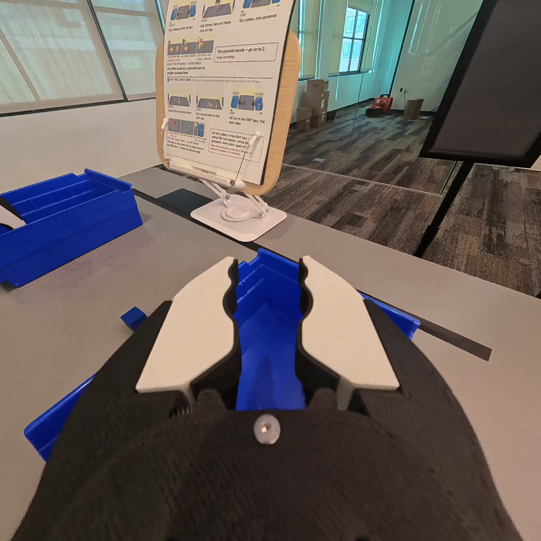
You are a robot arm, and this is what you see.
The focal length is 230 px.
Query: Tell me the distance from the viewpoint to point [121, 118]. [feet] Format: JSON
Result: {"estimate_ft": 8.4}
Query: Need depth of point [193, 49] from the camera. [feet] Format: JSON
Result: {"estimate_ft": 1.3}
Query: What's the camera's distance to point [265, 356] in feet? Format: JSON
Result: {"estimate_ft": 1.0}
